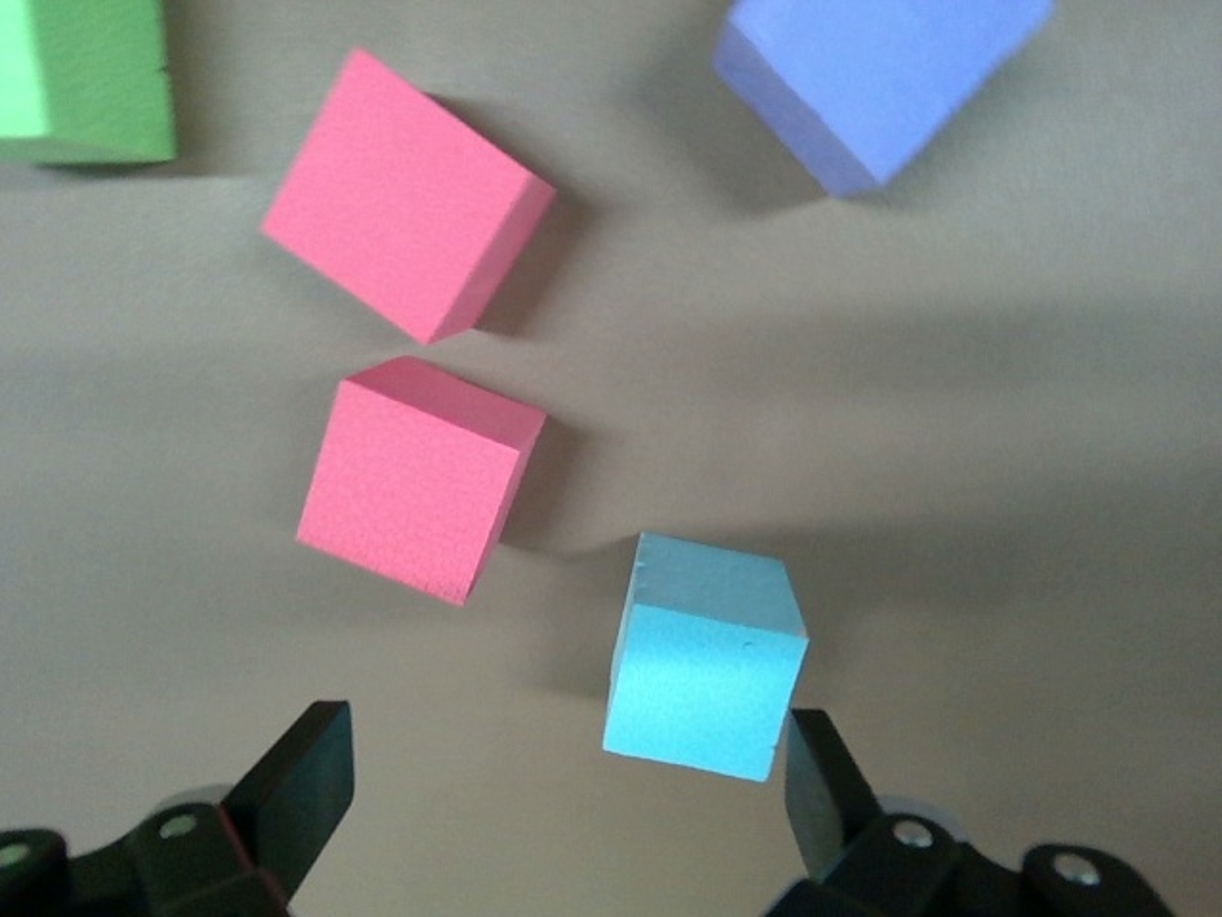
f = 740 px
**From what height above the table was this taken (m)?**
0.281 m.

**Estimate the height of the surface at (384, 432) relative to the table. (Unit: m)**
0.058 m.

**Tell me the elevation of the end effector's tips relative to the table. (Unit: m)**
0.141 m.

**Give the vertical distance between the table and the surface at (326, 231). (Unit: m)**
0.058 m.

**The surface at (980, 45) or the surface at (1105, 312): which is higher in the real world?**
The surface at (980, 45).

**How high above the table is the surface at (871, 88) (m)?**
0.060 m.

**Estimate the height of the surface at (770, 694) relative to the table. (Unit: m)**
0.063 m.

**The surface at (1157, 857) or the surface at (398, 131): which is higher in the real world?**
The surface at (398, 131).

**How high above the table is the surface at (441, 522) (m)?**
0.058 m.

